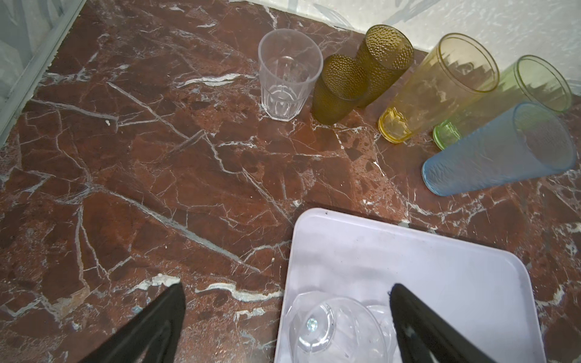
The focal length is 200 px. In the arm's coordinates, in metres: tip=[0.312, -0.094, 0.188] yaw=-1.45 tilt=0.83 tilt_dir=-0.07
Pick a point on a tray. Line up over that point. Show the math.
Tray: at (354, 255)
Spot straight below the gripper: (259, 274)
Offset right in the picture: about 0.132 m
Offset up in the picture: about 0.021 m
Picture right, in the arm's axes = (cos(yaw), sin(yaw)) = (cos(-1.45), sin(-1.45)) = (0.121, -0.993)
Picture up, in the arm's axes = (-sin(yaw), cos(yaw)) = (0.993, 0.121)
Move = offset right * picture right + offset up * picture up = 0.132 * (0.121, -0.993) + 0.021 * (0.993, 0.121) = (0.037, -0.129) m
Goal = tip + move = (0.312, -0.094) + (0.037, -0.129) = (0.349, -0.223) m
Length of the move = sqrt(0.037^2 + (-0.129)^2) = 0.134 m
Lined up before the move (within 0.02 m)? 0.134 >= 0.02, so no
